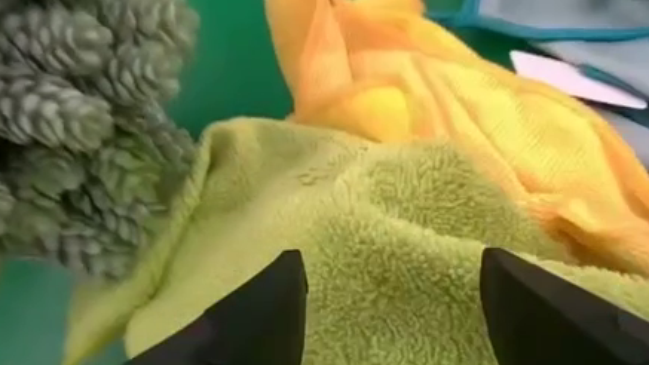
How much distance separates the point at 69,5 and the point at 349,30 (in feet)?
0.36

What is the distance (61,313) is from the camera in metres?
0.23

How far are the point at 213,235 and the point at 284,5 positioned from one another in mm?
103

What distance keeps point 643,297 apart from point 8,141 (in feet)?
0.59

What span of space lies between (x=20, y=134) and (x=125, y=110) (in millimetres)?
29

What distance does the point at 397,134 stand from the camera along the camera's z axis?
16.9 cm

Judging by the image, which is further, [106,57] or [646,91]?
[646,91]

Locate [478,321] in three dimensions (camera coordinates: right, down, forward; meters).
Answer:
(0.038, 0.034, 0.113)

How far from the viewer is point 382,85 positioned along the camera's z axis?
18.1cm

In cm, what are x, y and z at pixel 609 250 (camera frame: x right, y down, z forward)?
(7.9, 1.9, 12.9)

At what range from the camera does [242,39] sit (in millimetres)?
271

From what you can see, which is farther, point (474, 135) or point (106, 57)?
point (474, 135)

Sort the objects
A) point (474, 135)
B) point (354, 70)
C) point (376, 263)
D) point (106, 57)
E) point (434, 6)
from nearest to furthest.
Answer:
point (376, 263) → point (106, 57) → point (474, 135) → point (354, 70) → point (434, 6)

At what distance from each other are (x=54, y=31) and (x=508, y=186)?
5.68 inches

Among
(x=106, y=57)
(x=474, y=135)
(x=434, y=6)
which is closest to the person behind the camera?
(x=106, y=57)

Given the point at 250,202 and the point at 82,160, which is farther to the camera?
the point at 250,202

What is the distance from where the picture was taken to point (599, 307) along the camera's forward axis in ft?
0.23

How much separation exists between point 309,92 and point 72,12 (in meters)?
0.09

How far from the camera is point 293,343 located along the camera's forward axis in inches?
3.47

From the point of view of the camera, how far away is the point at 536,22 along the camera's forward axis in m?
0.21

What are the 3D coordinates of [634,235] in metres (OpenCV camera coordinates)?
(0.088, 0.015, 0.131)

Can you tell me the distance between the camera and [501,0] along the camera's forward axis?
0.22 m

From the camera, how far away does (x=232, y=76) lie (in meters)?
0.26
